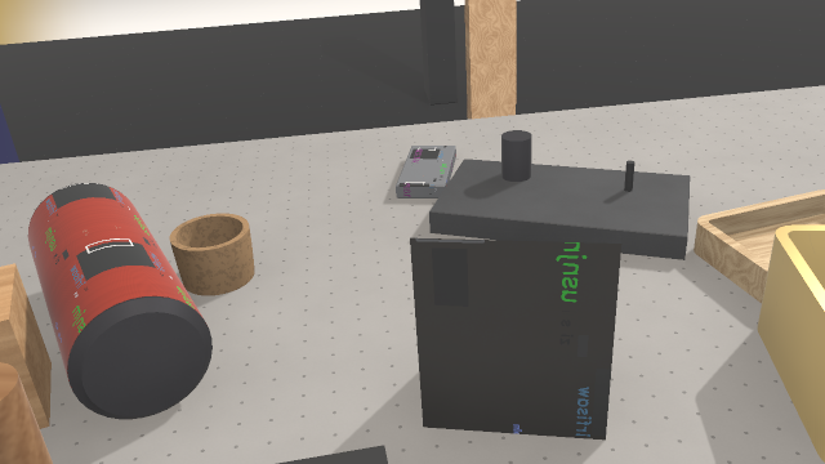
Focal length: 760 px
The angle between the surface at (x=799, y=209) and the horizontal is 90°.
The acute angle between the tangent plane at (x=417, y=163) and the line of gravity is 90°.
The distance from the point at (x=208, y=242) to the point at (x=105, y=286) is 11.3 cm.
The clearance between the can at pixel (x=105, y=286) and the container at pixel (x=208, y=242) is 0.7 cm.
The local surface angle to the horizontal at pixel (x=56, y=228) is 31°.
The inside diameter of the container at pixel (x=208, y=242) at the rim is 3.3 cm.
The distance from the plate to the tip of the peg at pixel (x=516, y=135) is 2.5 cm.
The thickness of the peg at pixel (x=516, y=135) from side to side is 1.7 cm.
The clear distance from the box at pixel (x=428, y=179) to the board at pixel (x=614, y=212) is 0.4 cm.
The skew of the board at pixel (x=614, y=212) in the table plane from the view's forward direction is 70°.
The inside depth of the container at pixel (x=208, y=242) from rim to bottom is 2.3 cm.
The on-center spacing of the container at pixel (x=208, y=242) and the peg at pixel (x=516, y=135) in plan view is 17.7 cm.
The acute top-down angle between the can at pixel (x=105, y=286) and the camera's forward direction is 28°.
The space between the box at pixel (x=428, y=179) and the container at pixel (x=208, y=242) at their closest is 10.1 cm.
